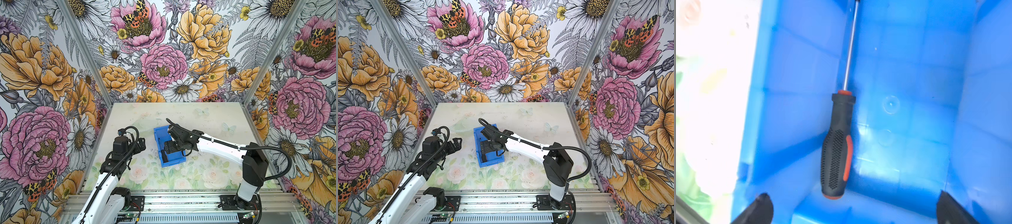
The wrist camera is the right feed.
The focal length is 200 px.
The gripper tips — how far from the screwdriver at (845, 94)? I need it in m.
Around 0.111 metres
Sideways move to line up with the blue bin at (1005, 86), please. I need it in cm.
Right by 8.7 centimetres
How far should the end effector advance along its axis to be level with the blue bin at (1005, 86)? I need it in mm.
Around 38 millimetres
